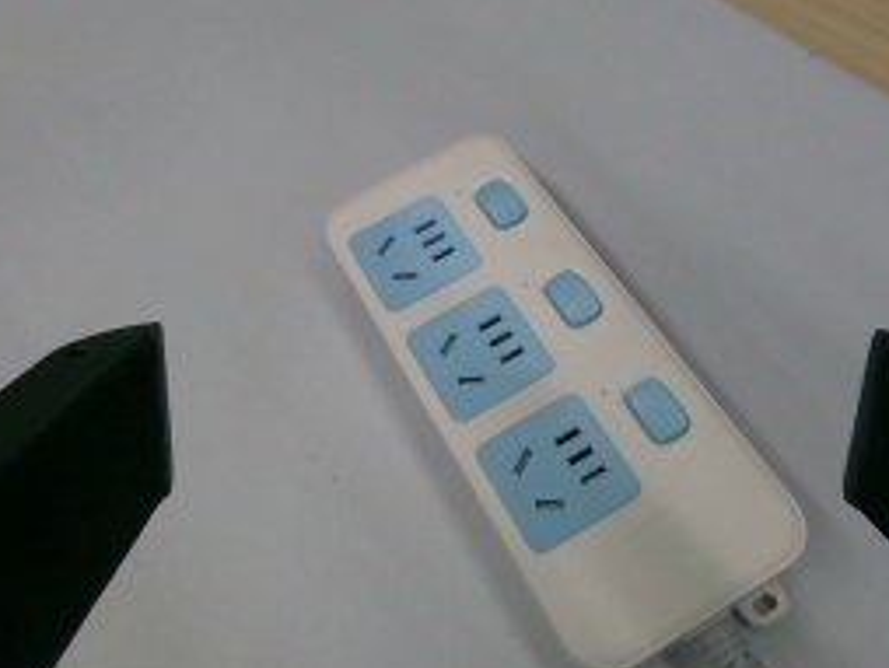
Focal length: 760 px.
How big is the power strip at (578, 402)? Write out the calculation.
True size ≈ 16.3 cm
Opposite edges: (434, 156), (706, 620)
Apparent size = √((706 − 434)² + (620 − 156)²) = 538 px
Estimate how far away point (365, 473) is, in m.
0.244
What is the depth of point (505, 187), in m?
0.251
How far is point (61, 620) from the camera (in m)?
0.072
